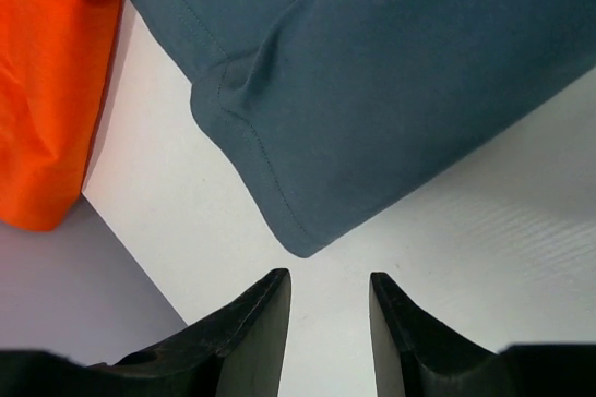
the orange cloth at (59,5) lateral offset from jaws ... 5.0 inches to the left
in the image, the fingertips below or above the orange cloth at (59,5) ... below
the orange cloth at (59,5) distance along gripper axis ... 4.8 inches
